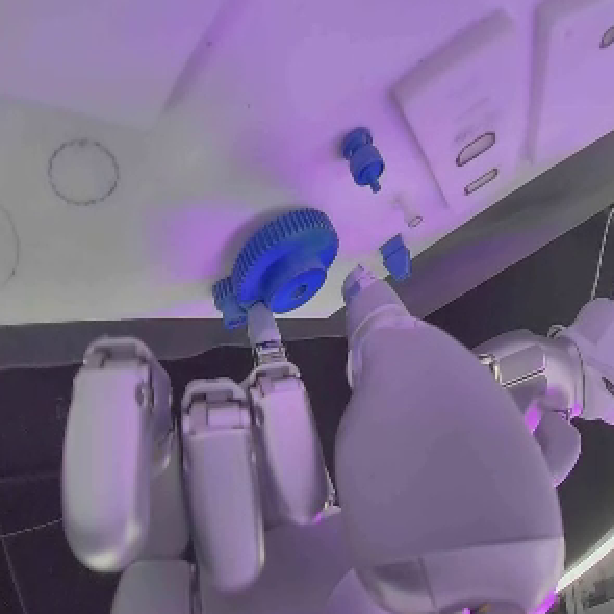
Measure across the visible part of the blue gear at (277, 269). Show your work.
Real span ≈ 6.0 cm
Edges: (241, 306), (328, 219)
Span in pixels = √((328 − 241)² + (306 − 219)²) = 123 px
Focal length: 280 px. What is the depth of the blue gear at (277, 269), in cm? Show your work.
Distance from the camera = focal length × real span ÷ span in pixels = 280 × 6.0 ÷ 123 = 13.7 cm
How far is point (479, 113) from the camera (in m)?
0.103
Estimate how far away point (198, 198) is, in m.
0.098
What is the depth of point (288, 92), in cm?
7.6
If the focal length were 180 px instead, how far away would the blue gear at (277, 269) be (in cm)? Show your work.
Distance from the camera = focal length × real span ÷ span in pixels = 180 × 6.0 ÷ 123 = 8.8 cm
